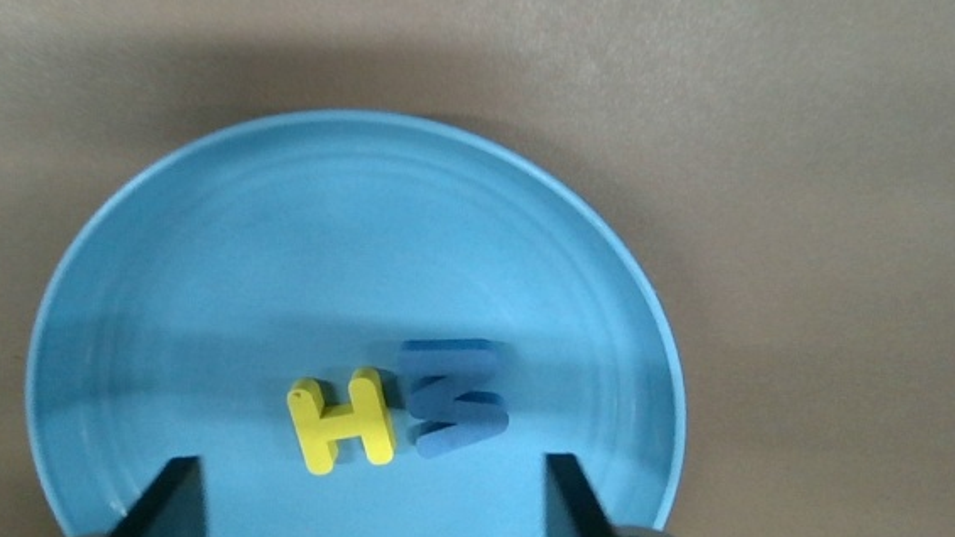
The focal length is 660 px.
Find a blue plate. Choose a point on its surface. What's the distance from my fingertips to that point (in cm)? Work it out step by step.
Where the fingertips would meet: pixel (374, 470), depth ≈ 16.4 cm
Blue plate: pixel (296, 245), depth ≈ 20.2 cm
Forward = object depth - fingertip depth = 20.2 - 16.4 = 3.8 cm
Right of the fingertips ≈ -2.7 cm
Down from the fingertips ≈ -5.6 cm
Distance = sqrt(forward^2 + right^2 + down^2) = sqrt(3.8^2 + (-2.7)^2 + (-5.6)^2) = 7.3 cm
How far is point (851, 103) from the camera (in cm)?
19.2
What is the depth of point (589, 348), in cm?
20.3
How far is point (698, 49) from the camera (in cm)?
19.0
